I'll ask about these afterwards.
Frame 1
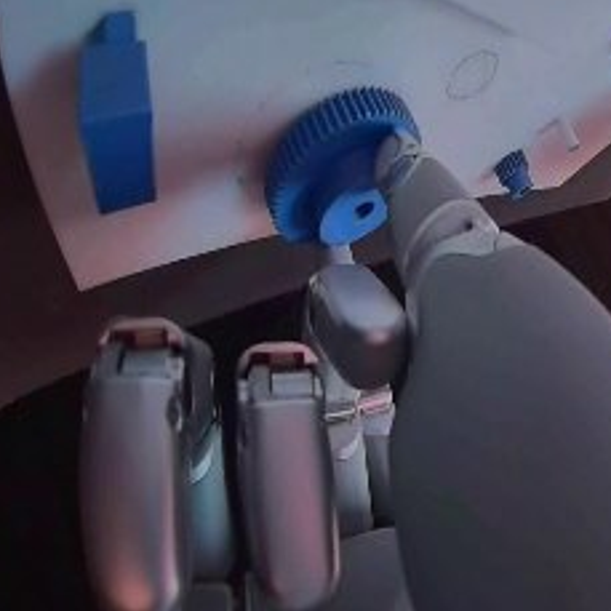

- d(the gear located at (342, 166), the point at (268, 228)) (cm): 5.6
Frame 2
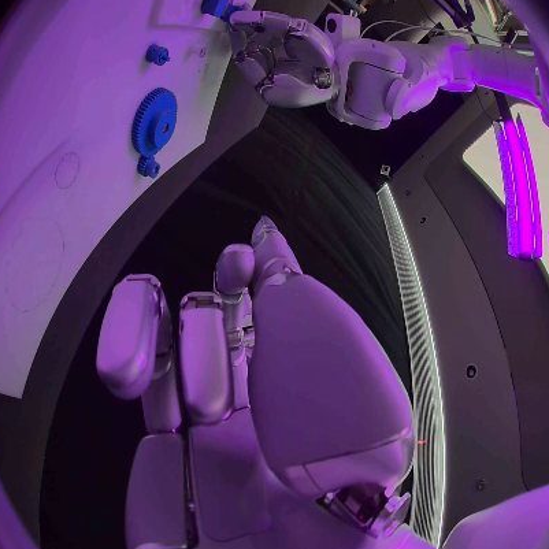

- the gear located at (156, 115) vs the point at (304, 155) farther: point at (304, 155)
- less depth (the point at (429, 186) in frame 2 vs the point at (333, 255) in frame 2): point at (333, 255) in frame 2
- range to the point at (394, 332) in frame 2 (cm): 118.1
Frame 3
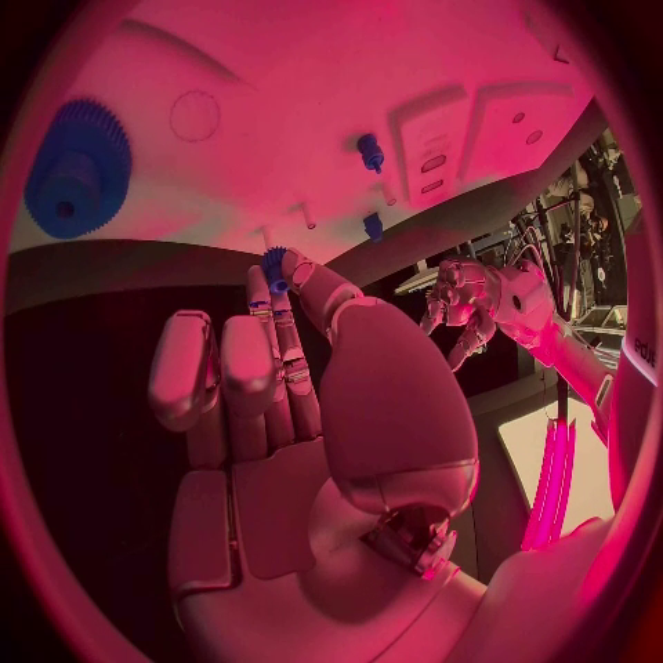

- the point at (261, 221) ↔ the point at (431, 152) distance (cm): 14.7
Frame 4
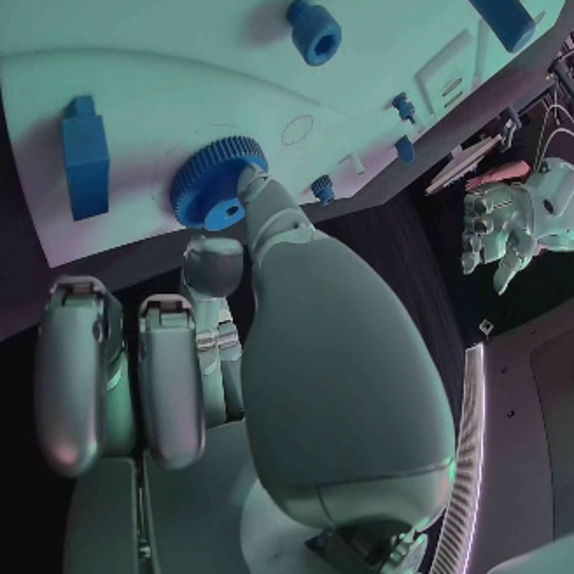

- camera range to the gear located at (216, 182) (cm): 11.6
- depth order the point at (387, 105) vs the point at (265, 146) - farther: point at (387, 105)
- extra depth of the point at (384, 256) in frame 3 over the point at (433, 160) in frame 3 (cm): 28.4
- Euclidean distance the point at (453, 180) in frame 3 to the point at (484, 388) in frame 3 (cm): 318.6
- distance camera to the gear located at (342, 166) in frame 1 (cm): 11.8
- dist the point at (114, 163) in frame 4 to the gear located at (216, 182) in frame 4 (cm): 5.3
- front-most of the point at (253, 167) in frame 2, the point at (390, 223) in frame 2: point at (253, 167) in frame 2
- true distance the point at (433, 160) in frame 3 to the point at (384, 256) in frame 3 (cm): 28.8
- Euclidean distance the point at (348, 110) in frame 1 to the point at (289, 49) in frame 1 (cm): 2.8
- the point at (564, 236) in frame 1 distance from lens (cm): 91.8
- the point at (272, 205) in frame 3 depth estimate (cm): 13.0
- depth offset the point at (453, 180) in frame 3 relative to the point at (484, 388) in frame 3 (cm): -206.2
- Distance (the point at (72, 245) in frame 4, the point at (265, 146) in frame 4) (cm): 12.2
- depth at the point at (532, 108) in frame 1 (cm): 14.9
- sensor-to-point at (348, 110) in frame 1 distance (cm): 10.7
